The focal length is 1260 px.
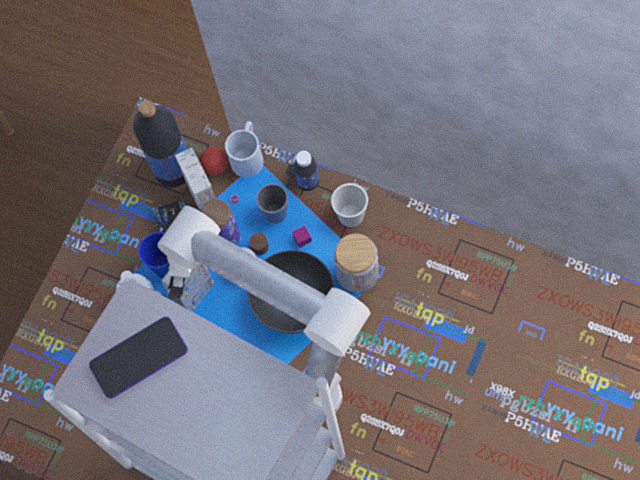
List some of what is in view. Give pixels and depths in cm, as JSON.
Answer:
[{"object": "cup", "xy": [273, 202], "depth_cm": 275.1}]

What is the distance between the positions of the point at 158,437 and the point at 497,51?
112.5 cm

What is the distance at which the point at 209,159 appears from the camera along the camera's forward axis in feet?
9.024

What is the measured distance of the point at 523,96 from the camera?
2737 mm

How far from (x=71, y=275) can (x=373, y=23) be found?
85.0 centimetres

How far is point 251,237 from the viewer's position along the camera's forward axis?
2.701 meters

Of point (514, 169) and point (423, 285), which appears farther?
point (514, 169)

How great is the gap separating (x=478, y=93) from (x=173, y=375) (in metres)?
1.129

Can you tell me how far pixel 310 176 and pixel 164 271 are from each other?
0.370 metres

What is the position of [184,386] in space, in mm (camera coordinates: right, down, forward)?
(-215, 233, 2005)

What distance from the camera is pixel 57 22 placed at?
12.829 ft

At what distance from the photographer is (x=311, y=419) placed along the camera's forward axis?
2.175m

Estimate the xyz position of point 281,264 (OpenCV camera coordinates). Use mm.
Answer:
(-82, 52, 2675)

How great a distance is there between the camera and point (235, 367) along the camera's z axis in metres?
2.011

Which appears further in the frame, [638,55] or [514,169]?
[514,169]

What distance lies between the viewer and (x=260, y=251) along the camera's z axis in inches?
106.30

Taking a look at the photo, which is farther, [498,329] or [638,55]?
[498,329]

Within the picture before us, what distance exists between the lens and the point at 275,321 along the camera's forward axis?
104.35 inches
